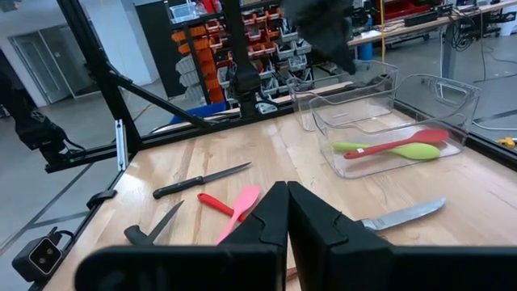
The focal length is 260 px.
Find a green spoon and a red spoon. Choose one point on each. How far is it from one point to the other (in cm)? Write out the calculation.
Green spoon: at (417, 150), depth ≈ 46.6 cm
Red spoon: at (431, 136), depth ≈ 47.0 cm
Difference in the image plane ≈ 3.9 cm
Depth difference = 47.0 - 46.6 = 0.4 cm
Distance = √(difference in the image plane² + depth difference²) = √(3.9² + 0.4²) = 3.9 cm
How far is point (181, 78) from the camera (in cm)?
284.1
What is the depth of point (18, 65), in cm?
437.2
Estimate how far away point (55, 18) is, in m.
4.340
